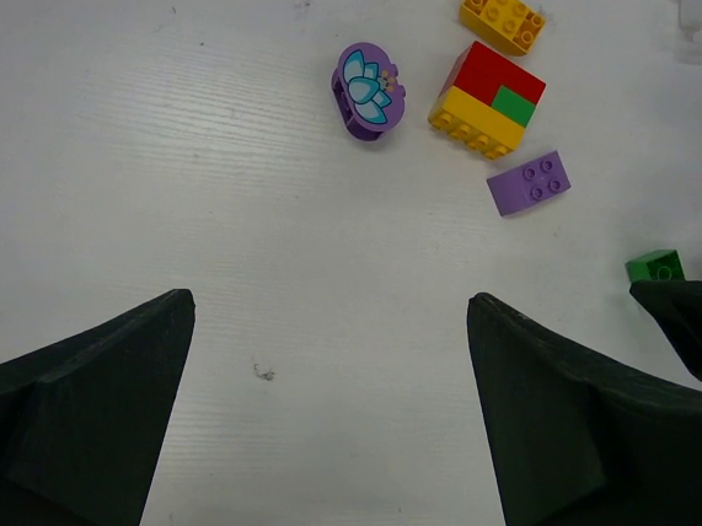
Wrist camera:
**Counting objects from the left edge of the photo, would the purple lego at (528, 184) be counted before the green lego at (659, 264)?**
yes

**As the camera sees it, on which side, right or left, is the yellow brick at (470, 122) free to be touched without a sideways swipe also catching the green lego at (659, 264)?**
left

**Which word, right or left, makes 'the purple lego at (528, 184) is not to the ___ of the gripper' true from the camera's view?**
left

